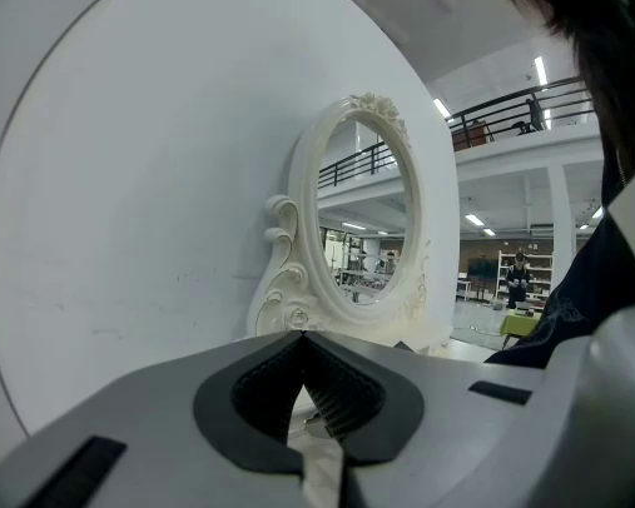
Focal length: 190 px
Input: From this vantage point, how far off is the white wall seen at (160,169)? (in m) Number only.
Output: 0.267
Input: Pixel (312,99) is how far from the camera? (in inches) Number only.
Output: 16.5
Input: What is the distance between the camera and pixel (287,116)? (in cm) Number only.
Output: 38.9
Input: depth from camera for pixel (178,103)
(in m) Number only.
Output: 0.260
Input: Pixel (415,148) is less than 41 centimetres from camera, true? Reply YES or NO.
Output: NO
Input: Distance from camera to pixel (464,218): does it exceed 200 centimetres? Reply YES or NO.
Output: YES
